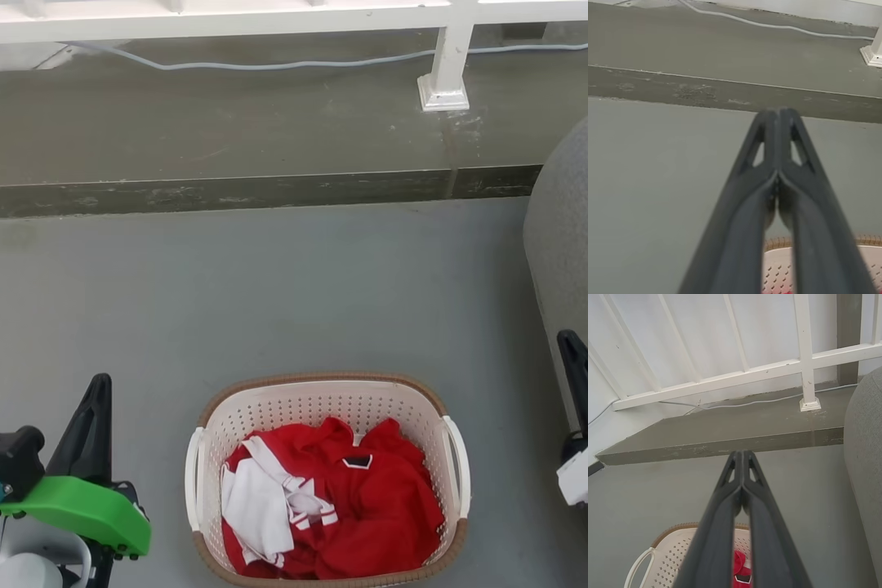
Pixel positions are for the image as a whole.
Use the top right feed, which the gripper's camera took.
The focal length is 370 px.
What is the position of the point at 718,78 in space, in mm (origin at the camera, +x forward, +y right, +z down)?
(699, -32, -132)

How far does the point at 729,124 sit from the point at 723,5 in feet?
1.277

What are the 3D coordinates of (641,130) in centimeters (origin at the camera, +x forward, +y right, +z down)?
(67.8, -16.9, -3.1)

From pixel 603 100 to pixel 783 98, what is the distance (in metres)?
0.351

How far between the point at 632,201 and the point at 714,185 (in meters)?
0.130

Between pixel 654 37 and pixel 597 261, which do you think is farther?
pixel 654 37

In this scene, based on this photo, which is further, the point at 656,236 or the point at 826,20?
the point at 826,20

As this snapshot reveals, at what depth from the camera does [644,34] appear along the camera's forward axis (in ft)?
2.500

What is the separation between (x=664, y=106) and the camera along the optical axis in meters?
0.727

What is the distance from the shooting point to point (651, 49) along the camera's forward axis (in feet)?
2.402

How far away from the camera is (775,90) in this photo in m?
0.714

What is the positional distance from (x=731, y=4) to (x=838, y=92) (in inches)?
16.11

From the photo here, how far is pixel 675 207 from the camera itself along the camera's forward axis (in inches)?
23.12

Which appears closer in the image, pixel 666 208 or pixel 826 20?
pixel 666 208

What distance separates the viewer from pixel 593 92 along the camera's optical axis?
0.708m

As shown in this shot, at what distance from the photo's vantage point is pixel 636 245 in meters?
0.538

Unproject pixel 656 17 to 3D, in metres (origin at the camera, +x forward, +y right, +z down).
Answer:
(0.814, -0.179, -0.295)

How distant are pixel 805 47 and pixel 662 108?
0.358 metres

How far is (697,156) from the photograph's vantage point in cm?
65.9

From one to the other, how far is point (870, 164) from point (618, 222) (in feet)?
1.509

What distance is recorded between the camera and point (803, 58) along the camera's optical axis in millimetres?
792
